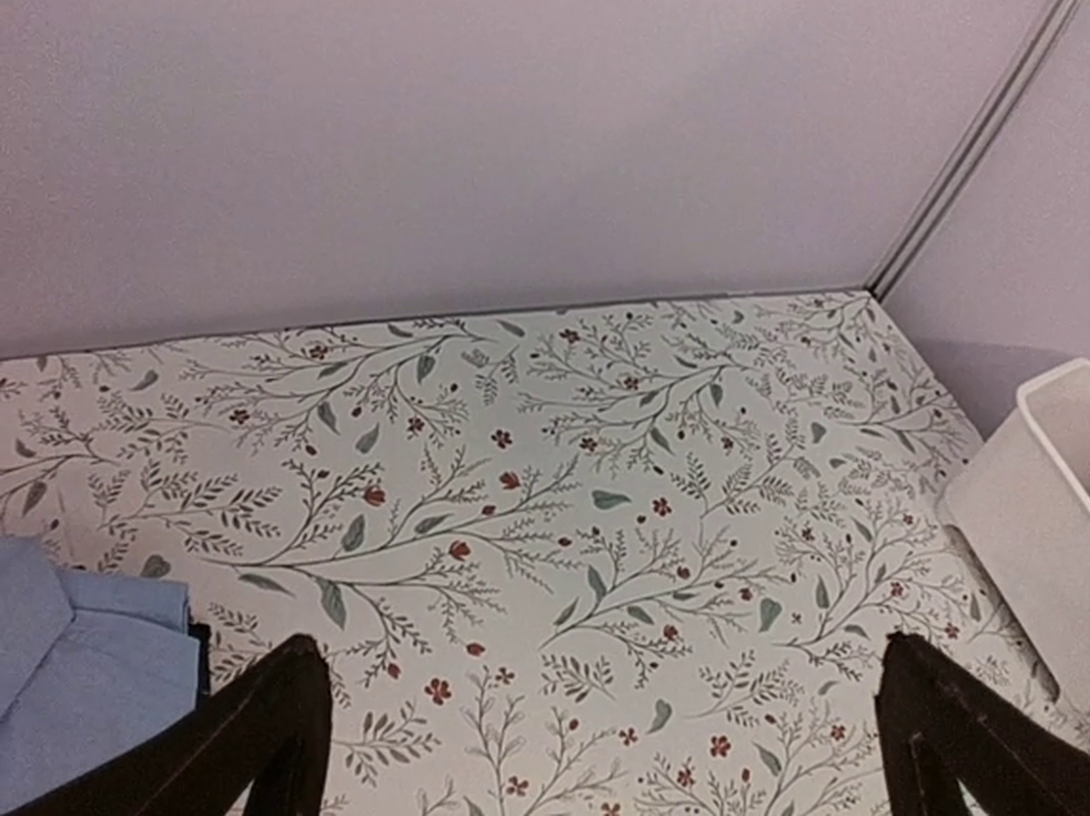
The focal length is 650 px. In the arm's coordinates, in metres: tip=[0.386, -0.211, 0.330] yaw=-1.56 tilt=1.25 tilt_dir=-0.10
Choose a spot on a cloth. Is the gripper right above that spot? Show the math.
Cloth: at (99, 655)
Spot straight below the gripper: (428, 805)
Error right in the picture ≈ -0.183 m
Error up in the picture ≈ 0.026 m
Picture right, in the arm's axes = (cos(yaw), sin(yaw)) = (cos(-1.56), sin(-1.56)) = (0.011, -1.000)
Picture up, in the arm's axes = (-sin(yaw), cos(yaw)) = (1.000, 0.011)
Move = error right * picture right + error up * picture up = -0.183 * (0.011, -1.000) + 0.026 * (1.000, 0.011) = (0.024, 0.183) m
Target = tip + move = (0.386, -0.211) + (0.024, 0.183) = (0.410, -0.028) m
Distance to move = sqrt(0.024^2 + 0.183^2) = 0.185 m
Lined up (within 0.02 m)? 0.185 >= 0.02, so no
